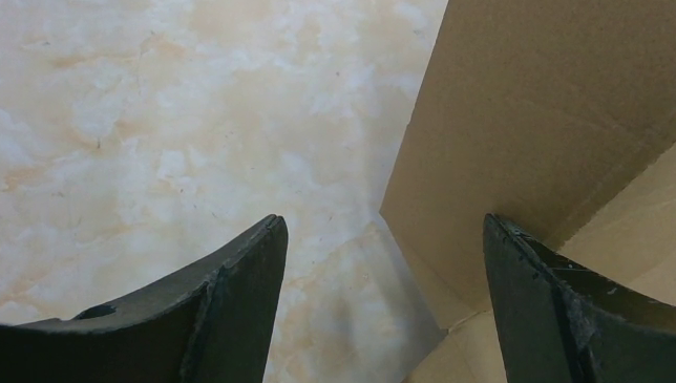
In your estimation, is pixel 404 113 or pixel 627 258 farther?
pixel 404 113

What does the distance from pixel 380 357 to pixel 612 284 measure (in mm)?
151

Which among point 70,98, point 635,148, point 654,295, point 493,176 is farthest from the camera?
point 70,98

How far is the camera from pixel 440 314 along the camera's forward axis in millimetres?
217

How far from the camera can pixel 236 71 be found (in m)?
0.274

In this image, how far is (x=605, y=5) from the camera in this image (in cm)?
8.8

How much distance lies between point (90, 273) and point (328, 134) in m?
0.136

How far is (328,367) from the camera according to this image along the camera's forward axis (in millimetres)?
216

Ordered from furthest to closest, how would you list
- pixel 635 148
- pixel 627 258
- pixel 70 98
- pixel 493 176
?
pixel 70 98 → pixel 627 258 → pixel 493 176 → pixel 635 148

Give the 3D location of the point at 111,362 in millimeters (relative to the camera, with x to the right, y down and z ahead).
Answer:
(-27, 21, 59)

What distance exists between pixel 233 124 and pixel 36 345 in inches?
8.73

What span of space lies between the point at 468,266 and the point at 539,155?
69mm

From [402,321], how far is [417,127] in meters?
0.103

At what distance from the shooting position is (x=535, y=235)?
133mm

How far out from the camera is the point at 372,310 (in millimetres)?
226

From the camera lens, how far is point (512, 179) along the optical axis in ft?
0.439

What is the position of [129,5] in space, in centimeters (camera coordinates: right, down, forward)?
(-12.9, -11.6, 28.8)

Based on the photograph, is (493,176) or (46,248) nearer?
(493,176)

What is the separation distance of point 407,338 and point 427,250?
0.049 meters

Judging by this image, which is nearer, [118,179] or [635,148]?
[635,148]

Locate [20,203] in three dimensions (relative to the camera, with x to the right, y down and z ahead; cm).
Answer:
(-15.6, 0.5, 24.0)

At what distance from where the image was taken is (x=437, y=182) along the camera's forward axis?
0.568 feet

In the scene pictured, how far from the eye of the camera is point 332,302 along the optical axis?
8.94 inches
